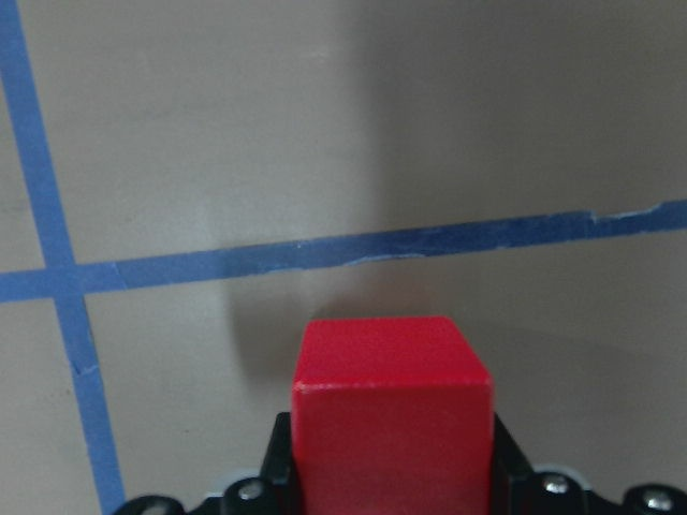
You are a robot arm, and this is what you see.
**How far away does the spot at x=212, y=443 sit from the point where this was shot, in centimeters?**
17.9 cm

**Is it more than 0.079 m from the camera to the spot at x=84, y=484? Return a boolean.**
true

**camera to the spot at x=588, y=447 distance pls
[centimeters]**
18.2 cm

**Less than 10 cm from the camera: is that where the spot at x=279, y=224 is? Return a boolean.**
false

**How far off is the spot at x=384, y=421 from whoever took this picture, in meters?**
0.121 m

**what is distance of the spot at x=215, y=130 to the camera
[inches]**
6.2 in

